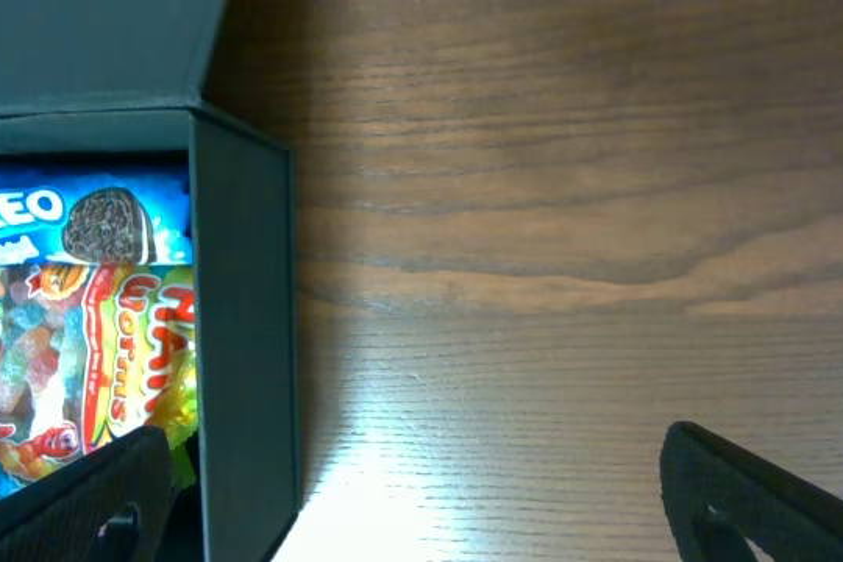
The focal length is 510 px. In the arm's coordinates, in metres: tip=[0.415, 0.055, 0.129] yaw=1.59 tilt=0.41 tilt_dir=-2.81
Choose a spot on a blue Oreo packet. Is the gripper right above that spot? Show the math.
Blue Oreo packet: pixel (2, 213)
Going straight down, the gripper lands at: (451, 341)
Offset right in the picture ≈ -0.186 m
Offset up in the picture ≈ 0.057 m
Picture right, in the arm's axes = (cos(yaw), sin(yaw)) = (cos(1.59), sin(1.59)) = (-0.019, 1.000)
Picture up, in the arm's axes = (-sin(yaw), cos(yaw)) = (-1.000, -0.019)
Move = offset right × picture right + offset up × picture up = -0.186 × (-0.019, 1.000) + 0.057 × (-1.000, -0.019) = (-0.053, -0.187) m
New position = tip + move = (0.415, 0.055) + (-0.053, -0.187) = (0.362, -0.132) m
Distance to move = √((-0.053)² + (-0.187)²) = 0.194 m
Lined up (within 0.02 m)? 0.194 ≥ 0.02, so no
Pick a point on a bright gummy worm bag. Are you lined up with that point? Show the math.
Bright gummy worm bag: pixel (55, 344)
Going straight down, the gripper lands at: (451, 341)
Offset right in the picture ≈ -0.180 m
Offset up in the picture ≈ -0.002 m
Picture right, in the arm's axes = (cos(yaw), sin(yaw)) = (cos(1.59), sin(1.59)) = (-0.019, 1.000)
Picture up, in the arm's axes = (-sin(yaw), cos(yaw)) = (-1.000, -0.019)
Move = offset right × picture right + offset up × picture up = -0.180 × (-0.019, 1.000) + (-0.002) × (-1.000, -0.019) = (0.005, -0.180) m
New position = tip + move = (0.415, 0.055) + (0.005, -0.180) = (0.420, -0.125) m
Distance to move = √(0.005² + (-0.180)²) = 0.180 m
Lined up (within 0.02 m)? 0.180 ≥ 0.02, so no
